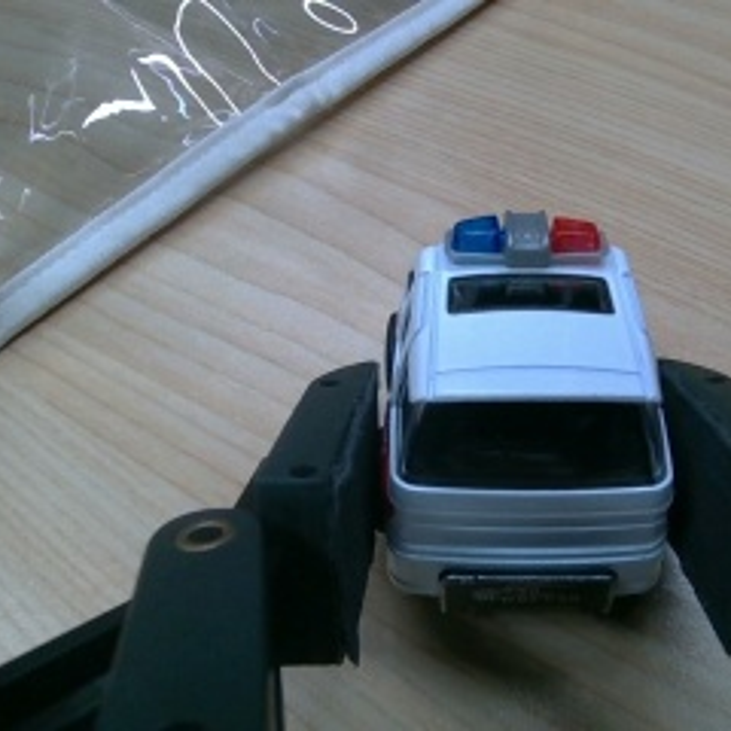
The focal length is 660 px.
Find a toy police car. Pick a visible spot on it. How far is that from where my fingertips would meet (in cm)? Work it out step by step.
Where the fingertips would meet: at (513, 416), depth ≈ 11.2 cm
Toy police car: at (528, 449), depth ≈ 7.9 cm
Ahead = object depth − fingertip depth = 7.9 − 11.2 = -3.3 cm
Right of the fingertips ≈ -0.1 cm
Down from the fingertips ≈ 0.1 cm
Straight-line distance = √(ahead² + right² + down²) = √((-3.3)² + (-0.1)² + 0.1²) = 3.3 cm
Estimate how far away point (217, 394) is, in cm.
12.8
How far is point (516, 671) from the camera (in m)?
0.10
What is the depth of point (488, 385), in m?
0.08
